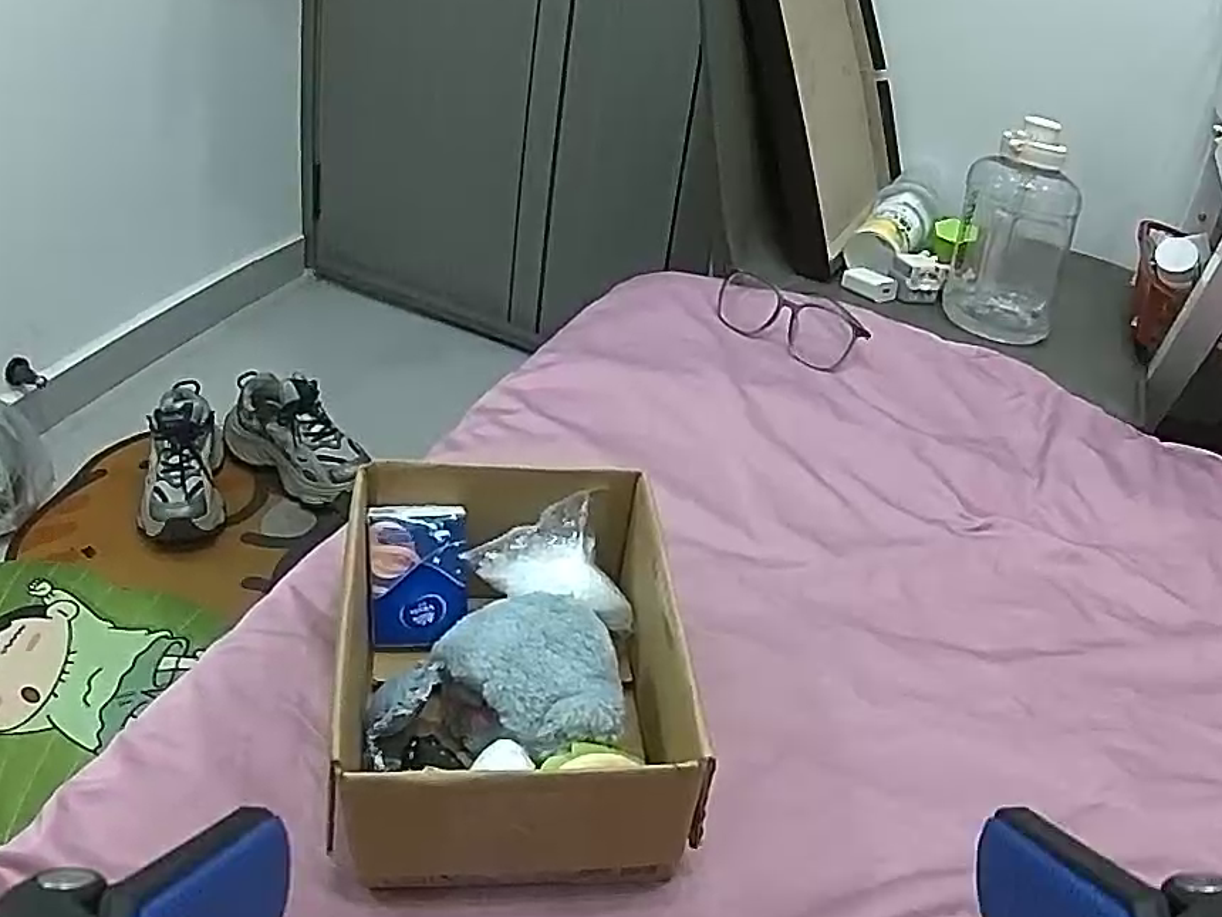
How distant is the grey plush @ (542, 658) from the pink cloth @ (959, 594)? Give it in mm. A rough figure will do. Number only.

302

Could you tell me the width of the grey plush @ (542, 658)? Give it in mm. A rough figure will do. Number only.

88

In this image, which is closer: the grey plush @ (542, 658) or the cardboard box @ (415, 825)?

cardboard box

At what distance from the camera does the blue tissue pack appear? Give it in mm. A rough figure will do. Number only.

539

